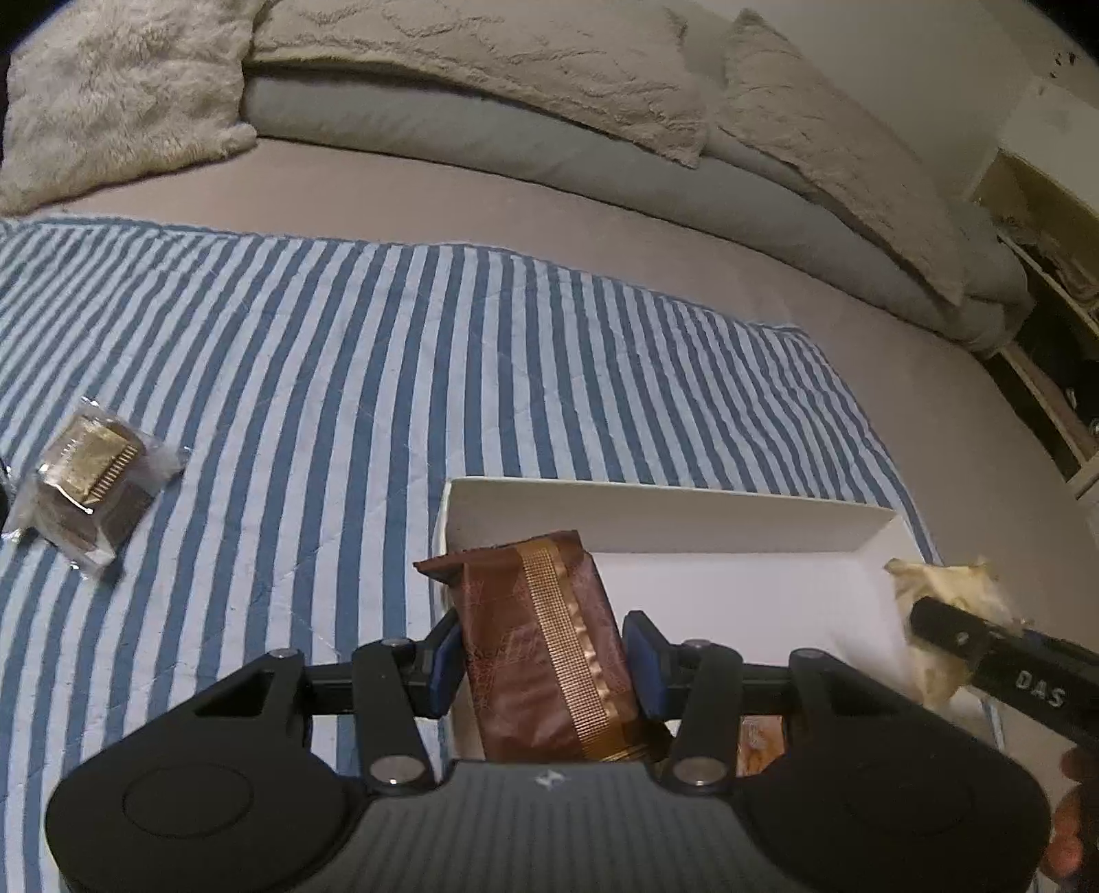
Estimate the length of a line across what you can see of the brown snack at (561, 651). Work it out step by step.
True span ~ 4.0 cm
Endpoints: (470, 686), (618, 631)
Span in the image = sqrt((618 - 470)**2 + (686 - 631)**2) = 158 px
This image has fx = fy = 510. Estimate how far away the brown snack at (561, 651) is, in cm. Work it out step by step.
Distance = focal length * true span / span in the image = 510 * 4.0 / 158 = 12.9 cm
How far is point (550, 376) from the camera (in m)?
0.35
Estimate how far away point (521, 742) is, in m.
0.11
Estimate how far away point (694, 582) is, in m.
0.28
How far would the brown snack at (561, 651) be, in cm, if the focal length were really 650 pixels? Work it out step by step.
Distance = focal length * true span / span in the image = 650 * 4.0 / 158 = 16.5 cm
